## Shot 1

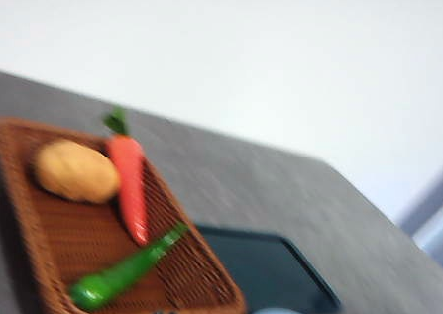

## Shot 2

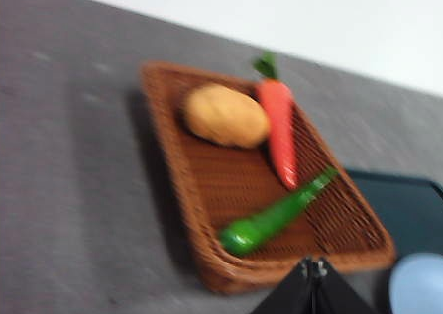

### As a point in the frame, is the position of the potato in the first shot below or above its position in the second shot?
Below

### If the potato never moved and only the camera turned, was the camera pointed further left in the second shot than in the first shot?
Yes

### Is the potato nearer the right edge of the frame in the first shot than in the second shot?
No

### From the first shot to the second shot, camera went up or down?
Down

